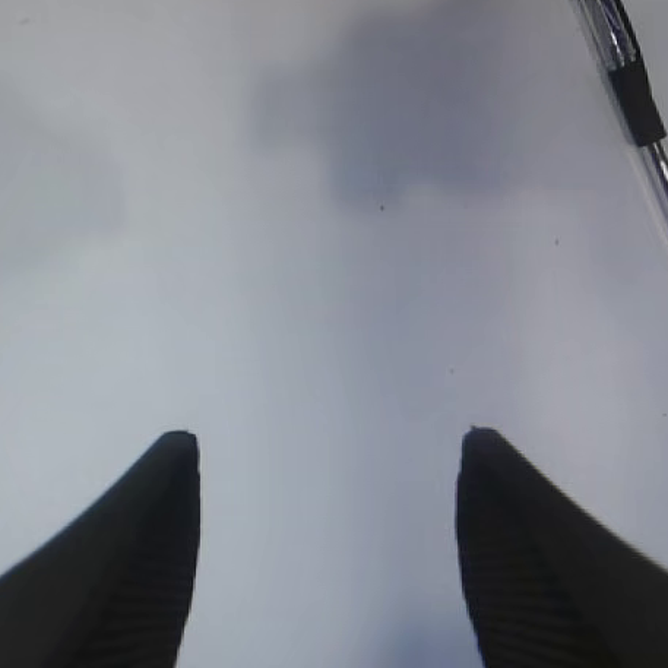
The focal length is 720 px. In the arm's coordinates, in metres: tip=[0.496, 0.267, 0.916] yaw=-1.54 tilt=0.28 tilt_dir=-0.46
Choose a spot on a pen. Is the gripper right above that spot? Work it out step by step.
Pen: pixel (602, 9)
Spot straight below the gripper: (271, 332)
Gap right in the image ≈ 0.116 m
Gap up in the image ≈ 0.115 m
Image right, in the arm's axes = (cos(yaw), sin(yaw)) = (cos(-1.54), sin(-1.54)) = (0.031, -1.000)
Image up, in the arm's axes = (-sin(yaw), cos(yaw)) = (1.000, 0.031)
Move = gap right × image right + gap up × image up = 0.116 × (0.031, -1.000) + 0.115 × (1.000, 0.031) = (0.119, -0.112) m
Target = tip + move = (0.496, 0.267) + (0.119, -0.112) = (0.615, 0.155) m
Length of the move = √(0.119² + (-0.112)²) = 0.163 m
Lined up (within 0.02 m)? 0.163 ≥ 0.02, so no
